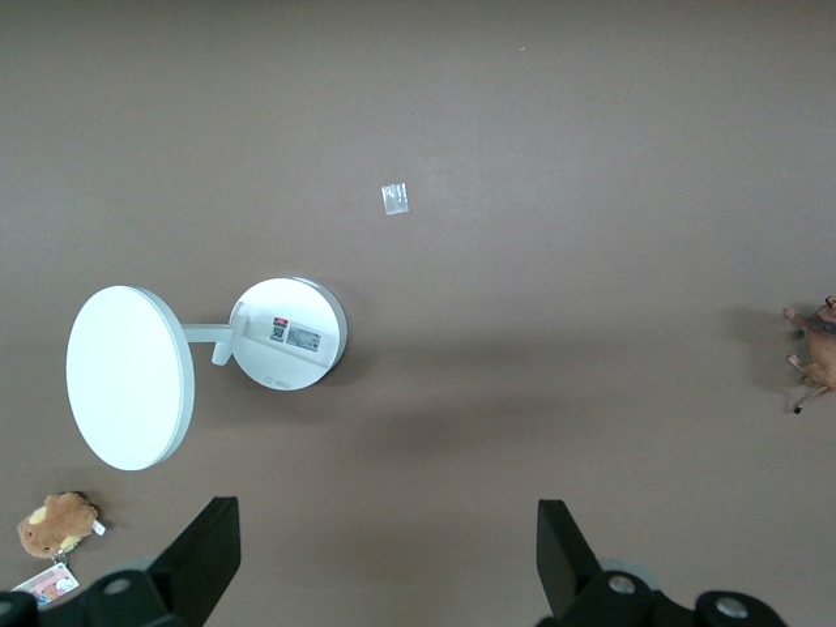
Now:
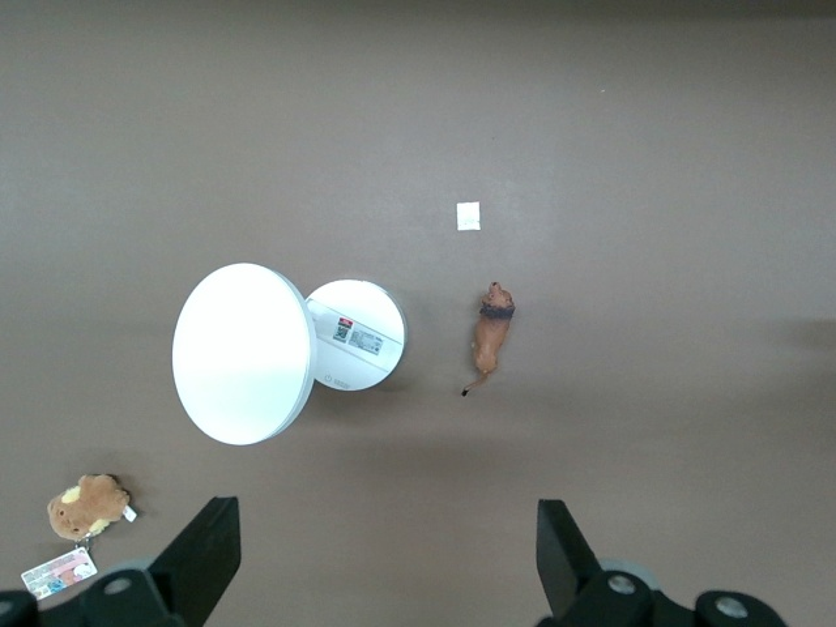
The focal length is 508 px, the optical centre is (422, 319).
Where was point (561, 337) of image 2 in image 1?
[504, 314]
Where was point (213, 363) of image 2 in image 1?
[101, 389]
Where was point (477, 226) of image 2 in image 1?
[405, 208]
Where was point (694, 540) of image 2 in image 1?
[661, 506]
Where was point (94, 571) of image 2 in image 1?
[76, 584]
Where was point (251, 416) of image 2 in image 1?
[139, 439]
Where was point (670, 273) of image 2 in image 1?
[612, 236]
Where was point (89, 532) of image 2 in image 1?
[61, 549]
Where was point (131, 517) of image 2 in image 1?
[100, 531]
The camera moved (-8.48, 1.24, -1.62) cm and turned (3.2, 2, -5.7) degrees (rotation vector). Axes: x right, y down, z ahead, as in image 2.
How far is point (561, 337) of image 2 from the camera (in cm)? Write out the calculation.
Match in image 1: (504, 314)
Lens distortion: small
Corrected for the turn = (504, 314) rotated by (-3.2, -2, 5.7) degrees = (485, 350)
Shift in x = 485 − 561 = -76 px
Pixels from centre = 485 − 422 = 63 px
Depth = (focal length × move right − pixels from centre × move ahead) ÷ shift = (508 × (-8.48) − 63 × (-1.62)) ÷ (-76) = (-4307.84 − (-102.06)) ÷ (-76) = -4205.78 ÷ (-76) = 55.3 cm
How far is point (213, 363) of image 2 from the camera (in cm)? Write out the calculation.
Match in image 1: (101, 389)
Lens distortion: small
Corrected for the turn = (101, 389) rotated by (-3.2, -2, 5.7) degrees = (66, 386)
Shift in x = 66 − 213 = -147 px
Pixels from centre = 66 − 422 = -356 px
Depth = (focal length × move right − pixels from centre × move ahead) ÷ shift = (508 × (-8.48) − (-356) × (-1.62)) ÷ (-147) = (-4307.84 − 576.72) ÷ (-147) = -4884.56 ÷ (-147) = 33.2 cm
